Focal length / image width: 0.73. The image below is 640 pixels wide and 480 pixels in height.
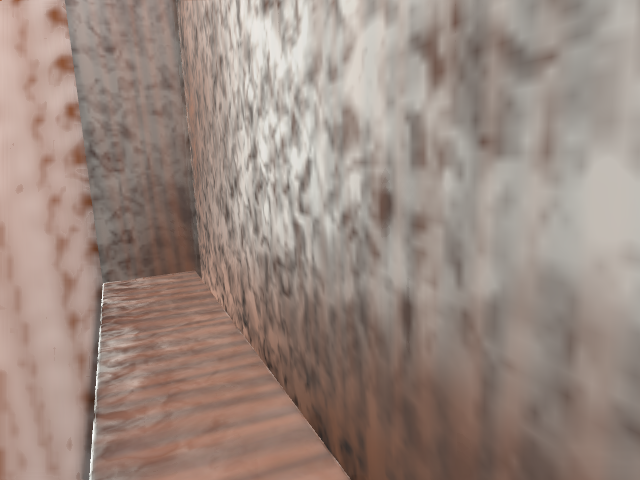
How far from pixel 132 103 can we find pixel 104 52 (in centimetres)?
10.4

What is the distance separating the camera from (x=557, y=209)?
0.592ft

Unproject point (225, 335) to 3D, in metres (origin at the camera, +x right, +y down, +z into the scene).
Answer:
(-0.120, 0.122, 0.602)

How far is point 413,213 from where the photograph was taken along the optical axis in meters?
0.269

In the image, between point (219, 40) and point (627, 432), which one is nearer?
point (627, 432)

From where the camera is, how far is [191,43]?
2.764ft

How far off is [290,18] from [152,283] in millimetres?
602

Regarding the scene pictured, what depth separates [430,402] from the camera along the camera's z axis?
0.275 meters

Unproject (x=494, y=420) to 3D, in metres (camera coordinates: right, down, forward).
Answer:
(0.084, 0.087, 0.227)

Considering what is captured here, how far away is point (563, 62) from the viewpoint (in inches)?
6.74

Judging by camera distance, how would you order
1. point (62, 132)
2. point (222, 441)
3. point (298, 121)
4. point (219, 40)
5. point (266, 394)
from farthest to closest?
point (219, 40)
point (62, 132)
point (266, 394)
point (298, 121)
point (222, 441)

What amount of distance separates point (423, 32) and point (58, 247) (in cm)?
30.9

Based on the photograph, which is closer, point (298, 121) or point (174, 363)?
point (298, 121)

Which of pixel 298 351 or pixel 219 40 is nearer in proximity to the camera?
pixel 298 351

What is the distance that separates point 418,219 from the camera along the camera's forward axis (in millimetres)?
265

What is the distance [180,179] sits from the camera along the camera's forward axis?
3.310ft

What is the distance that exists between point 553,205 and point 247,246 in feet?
1.610

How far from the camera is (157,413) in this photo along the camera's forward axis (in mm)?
426

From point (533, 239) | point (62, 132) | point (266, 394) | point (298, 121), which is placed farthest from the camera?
point (62, 132)

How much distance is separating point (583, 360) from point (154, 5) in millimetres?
1010

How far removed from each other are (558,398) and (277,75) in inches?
14.46

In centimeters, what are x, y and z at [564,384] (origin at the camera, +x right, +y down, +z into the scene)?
(9.7, 5.7, 18.7)

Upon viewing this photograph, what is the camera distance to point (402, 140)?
0.888 feet
